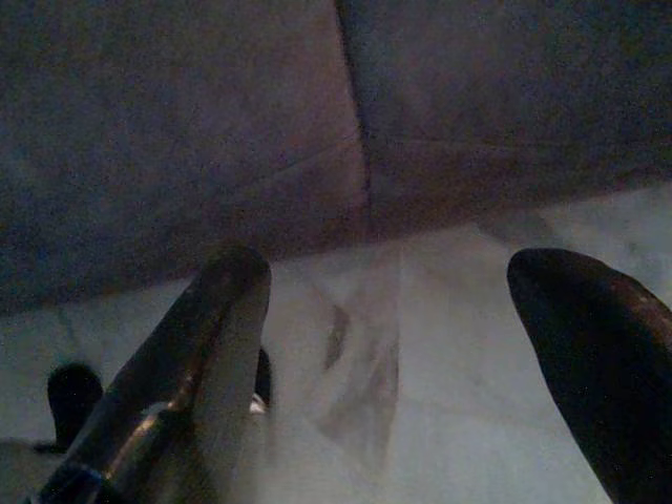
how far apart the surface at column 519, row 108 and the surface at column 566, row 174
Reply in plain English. Estimated: 74 mm.
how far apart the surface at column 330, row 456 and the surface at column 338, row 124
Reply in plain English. Estimated: 524 mm.
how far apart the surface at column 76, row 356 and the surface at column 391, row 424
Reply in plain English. Estimated: 460 mm.
